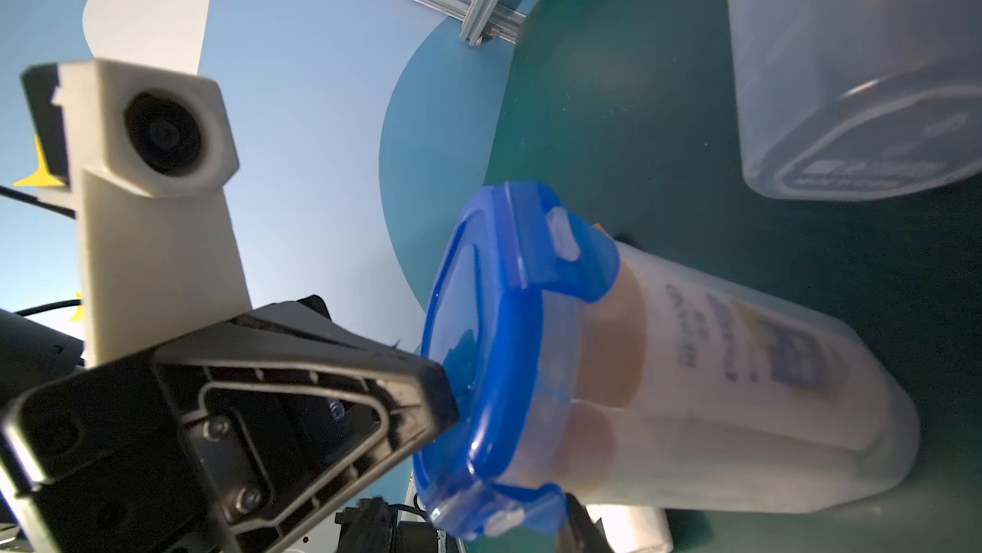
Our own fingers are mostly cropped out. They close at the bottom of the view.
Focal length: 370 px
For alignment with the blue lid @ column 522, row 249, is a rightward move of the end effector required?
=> Yep.
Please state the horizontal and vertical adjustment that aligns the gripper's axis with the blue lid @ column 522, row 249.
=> Right: 1.2 cm, up: 6.3 cm.
